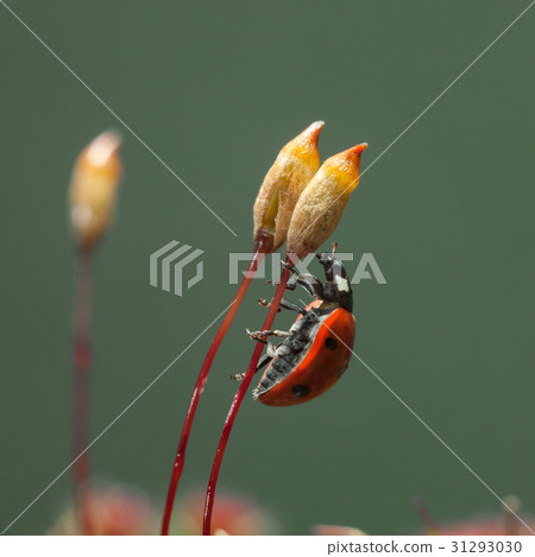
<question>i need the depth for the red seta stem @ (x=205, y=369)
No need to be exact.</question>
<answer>5 centimetres</answer>
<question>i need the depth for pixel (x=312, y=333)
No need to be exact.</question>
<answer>6 centimetres</answer>
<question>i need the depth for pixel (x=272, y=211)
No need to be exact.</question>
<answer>5 centimetres</answer>
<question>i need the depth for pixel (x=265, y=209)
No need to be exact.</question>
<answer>5 centimetres</answer>
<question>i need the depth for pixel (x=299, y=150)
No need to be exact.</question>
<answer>5 centimetres</answer>
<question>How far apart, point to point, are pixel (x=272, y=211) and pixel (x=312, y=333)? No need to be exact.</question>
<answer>1 centimetre</answer>
